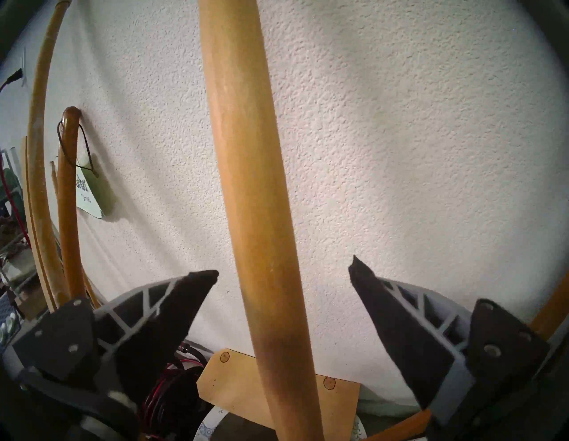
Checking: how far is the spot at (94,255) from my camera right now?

The spot at (94,255) sits 59.3cm from the camera.

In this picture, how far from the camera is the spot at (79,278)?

The estimated depth of the spot at (79,278) from the camera is 29.7cm.

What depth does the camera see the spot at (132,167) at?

The camera is separated from the spot at (132,167) by 30.5cm.

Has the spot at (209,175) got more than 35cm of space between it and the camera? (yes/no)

no

